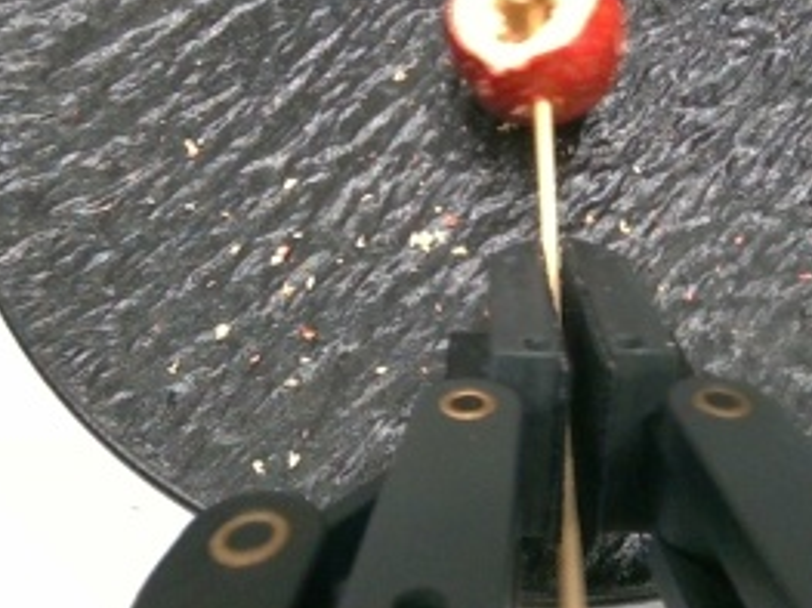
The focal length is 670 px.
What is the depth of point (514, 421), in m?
0.067
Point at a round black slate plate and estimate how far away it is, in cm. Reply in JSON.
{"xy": [242, 186], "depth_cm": 12.1}
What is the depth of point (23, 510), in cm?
11.7
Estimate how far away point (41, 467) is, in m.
0.119
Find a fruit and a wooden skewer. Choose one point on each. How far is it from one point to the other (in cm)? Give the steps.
Fruit: pixel (532, 4), depth ≈ 10.0 cm
Wooden skewer: pixel (541, 112), depth ≈ 10.1 cm
Gap across the image ≈ 1.6 cm
Depth gap = 10.1 − 10.0 = 0.1 cm
Total distance = √(gap across the image² + depth gap²) = √(1.6² + 0.1²) = 1.6 cm
